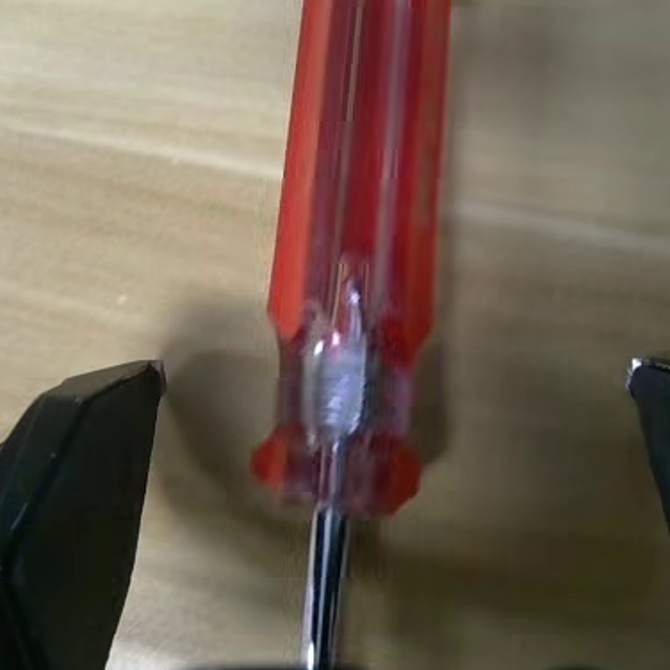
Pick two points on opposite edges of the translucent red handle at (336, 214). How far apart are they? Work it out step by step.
Real size ≈ 2.3 cm
Endpoints: (283, 210), (437, 223)
Apparent size = sqrt((437 - 283)^2 + (223 - 210)^2) = 155 px
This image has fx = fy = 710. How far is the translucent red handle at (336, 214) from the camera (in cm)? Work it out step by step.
Distance from the camera = focal length * real size / apparent size = 710 * 2.3 / 155 = 10.5 cm
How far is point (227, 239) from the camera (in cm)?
12.0
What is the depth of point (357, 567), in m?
0.102
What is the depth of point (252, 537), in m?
0.105
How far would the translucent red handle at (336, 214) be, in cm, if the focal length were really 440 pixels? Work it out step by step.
Distance from the camera = focal length * real size / apparent size = 440 * 2.3 / 155 = 6.5 cm
